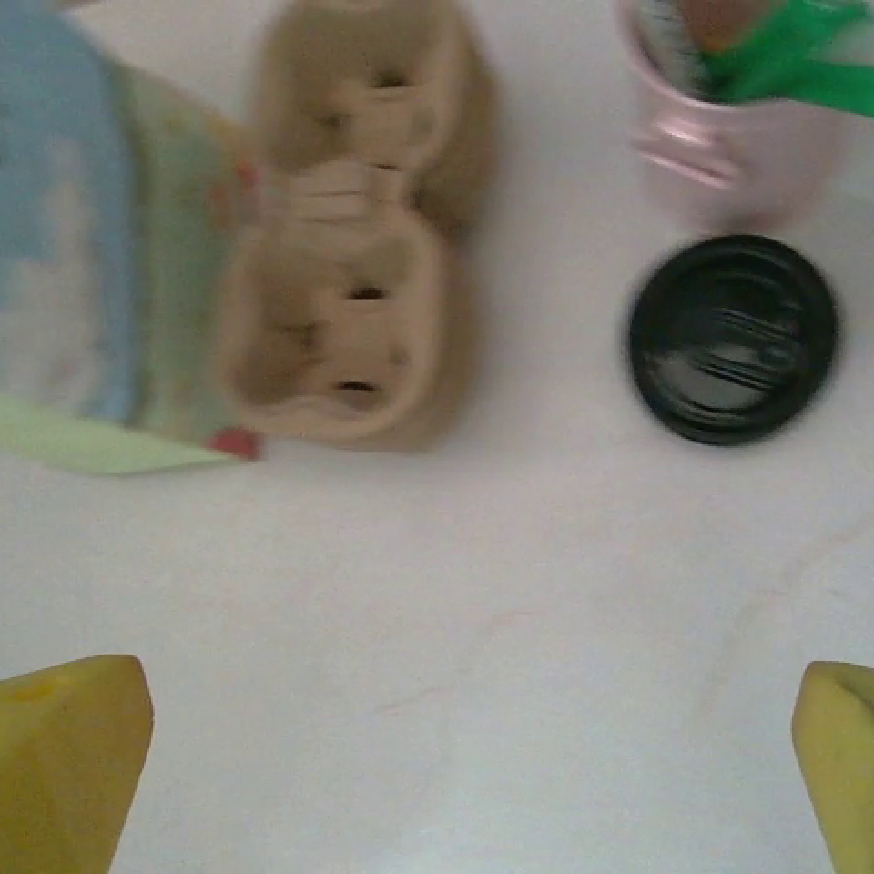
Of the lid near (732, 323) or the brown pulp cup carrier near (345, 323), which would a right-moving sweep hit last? the lid
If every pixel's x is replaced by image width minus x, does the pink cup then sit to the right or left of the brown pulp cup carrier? left
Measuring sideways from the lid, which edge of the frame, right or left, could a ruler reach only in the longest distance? left
